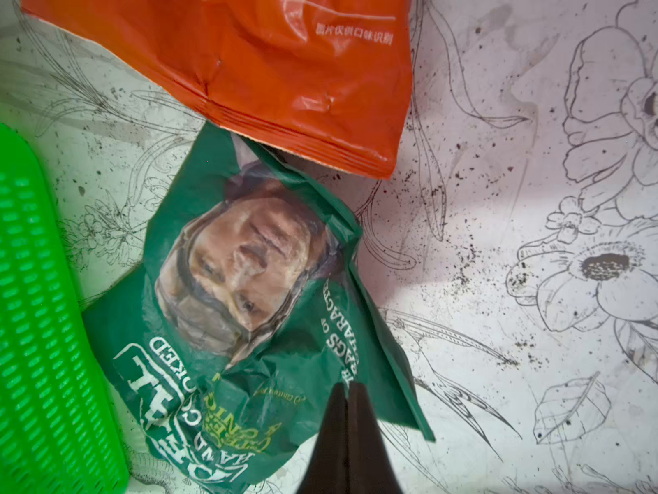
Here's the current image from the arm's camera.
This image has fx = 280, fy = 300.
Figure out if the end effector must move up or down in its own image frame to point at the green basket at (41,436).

Looks like down.

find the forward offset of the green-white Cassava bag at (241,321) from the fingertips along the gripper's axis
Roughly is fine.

Roughly 5 cm.

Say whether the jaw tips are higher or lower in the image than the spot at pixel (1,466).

In the image, the jaw tips appear higher than the spot at pixel (1,466).

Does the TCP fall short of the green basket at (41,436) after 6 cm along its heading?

nope

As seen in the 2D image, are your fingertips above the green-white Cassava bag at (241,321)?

Nope.

